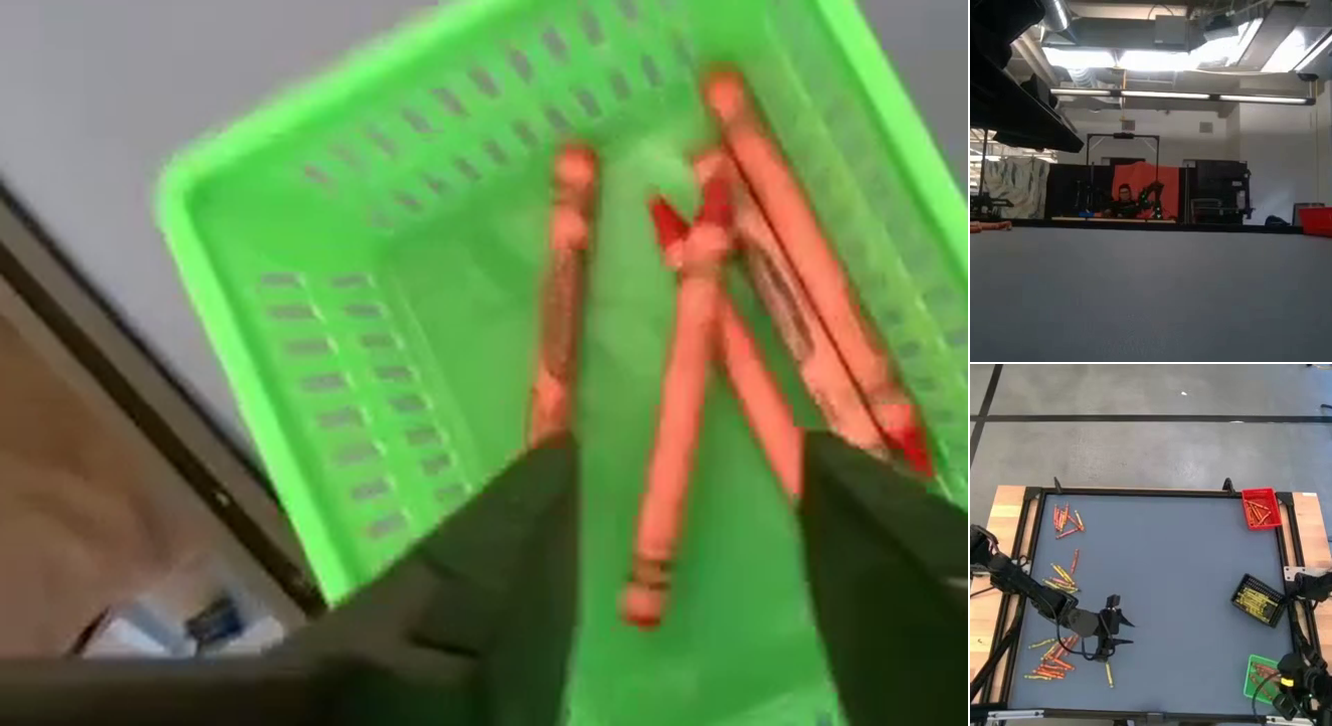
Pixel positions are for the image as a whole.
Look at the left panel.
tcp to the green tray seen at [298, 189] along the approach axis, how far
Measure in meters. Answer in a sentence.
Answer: For the fingertips to be even with the green tray seen at [298, 189], the arm must advance 0.068 meters.
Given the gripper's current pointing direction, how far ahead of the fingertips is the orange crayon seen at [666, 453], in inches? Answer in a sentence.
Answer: Along the gripper's pointing direction, the orange crayon seen at [666, 453] lies ahead of the fingertips by 2.7 inches.
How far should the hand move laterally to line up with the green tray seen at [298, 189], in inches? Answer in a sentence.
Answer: In the left-right direction, the green tray seen at [298, 189] is displaced from the claw by 2.7 inches left.
